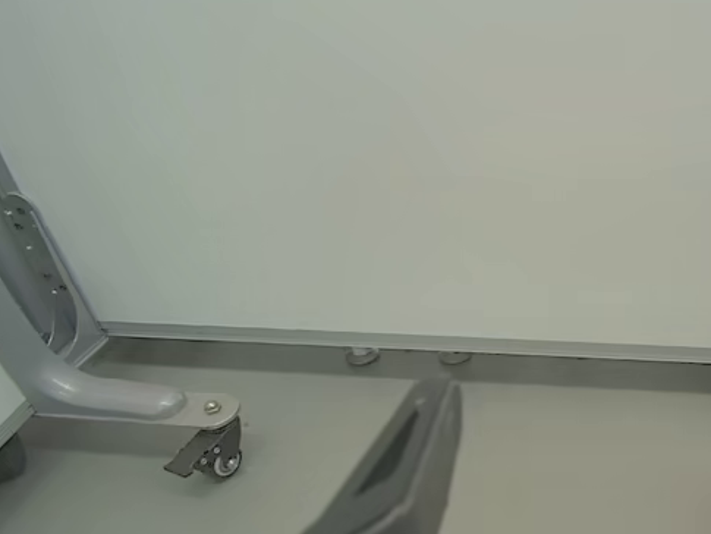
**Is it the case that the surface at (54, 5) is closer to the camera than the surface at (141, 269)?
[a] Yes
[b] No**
a

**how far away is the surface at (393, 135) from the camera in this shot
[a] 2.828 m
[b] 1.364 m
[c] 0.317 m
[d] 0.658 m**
d

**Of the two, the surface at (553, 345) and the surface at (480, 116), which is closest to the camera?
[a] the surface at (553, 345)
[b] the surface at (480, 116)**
b

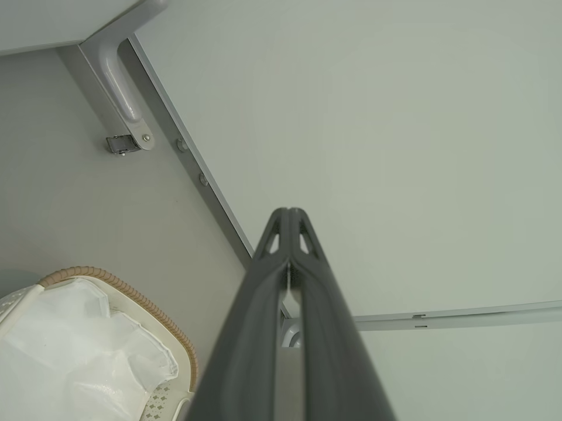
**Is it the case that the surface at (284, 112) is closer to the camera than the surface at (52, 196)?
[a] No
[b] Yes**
a

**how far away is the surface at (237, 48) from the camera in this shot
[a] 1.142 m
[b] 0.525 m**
b

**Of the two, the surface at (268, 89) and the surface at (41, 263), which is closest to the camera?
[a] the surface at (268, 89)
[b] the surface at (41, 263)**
b

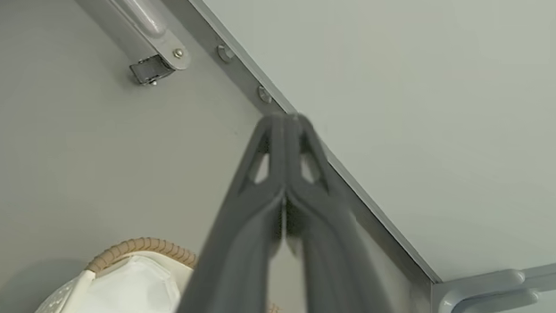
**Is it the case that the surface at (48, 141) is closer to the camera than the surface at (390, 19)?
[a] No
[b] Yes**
b

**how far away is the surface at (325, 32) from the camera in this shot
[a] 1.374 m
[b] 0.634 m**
b

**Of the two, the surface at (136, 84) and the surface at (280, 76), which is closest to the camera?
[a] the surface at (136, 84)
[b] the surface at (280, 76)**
a

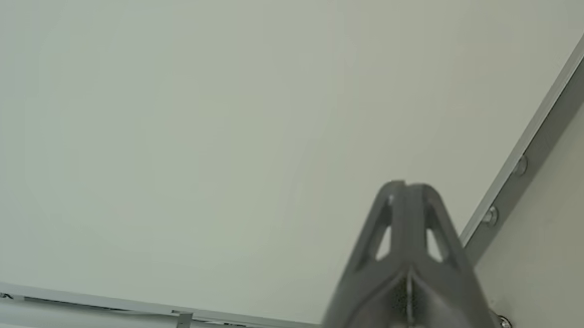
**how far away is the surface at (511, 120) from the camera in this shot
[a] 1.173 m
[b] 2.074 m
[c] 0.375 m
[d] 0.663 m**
d

